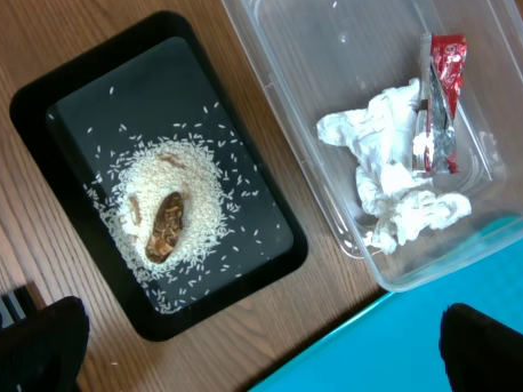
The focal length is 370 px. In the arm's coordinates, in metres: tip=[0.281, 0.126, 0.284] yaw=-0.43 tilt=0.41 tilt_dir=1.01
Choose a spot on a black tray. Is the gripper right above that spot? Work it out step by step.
Black tray: pixel (149, 64)
Going straight down, the gripper lands at: (249, 206)
Error right in the image ≈ -0.101 m
Error up in the image ≈ 0.141 m
Image right, in the arm's axes = (cos(yaw), sin(yaw)) = (cos(-0.43), sin(-0.43)) = (0.909, -0.417)
Image up, in the arm's axes = (-sin(yaw), cos(yaw)) = (0.417, 0.909)
Move = error right · image right + error up · image up = -0.101 · (0.909, -0.417) + 0.141 · (0.417, 0.909) = (-0.033, 0.170) m
New position = tip + move = (0.281, 0.126) + (-0.033, 0.170) = (0.248, 0.296) m
Length of the move = √((-0.033)² + 0.170²) = 0.173 m
Lined up (within 0.02 m)? 0.173 ≥ 0.02, so no
